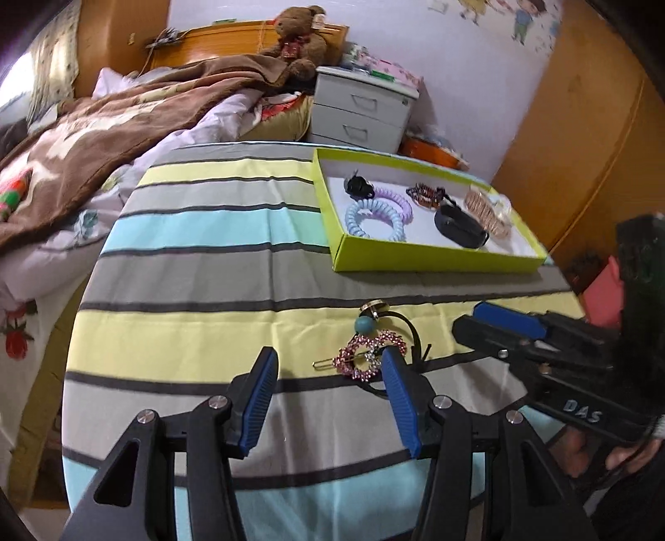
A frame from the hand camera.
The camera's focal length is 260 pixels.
farther from viewpoint the lime-green box @ column 415, row 260 vs the pink rhinestone hair clip @ column 362, row 354 = lime-green box
nearer item, the striped tablecloth @ column 207, row 267 vs pixel column 523, row 291 = striped tablecloth @ column 207, row 267
depth at the teal bead @ column 365, row 325 (millimeters) = 153
pixel column 369, row 175 z distance from camera (millimeters) = 280
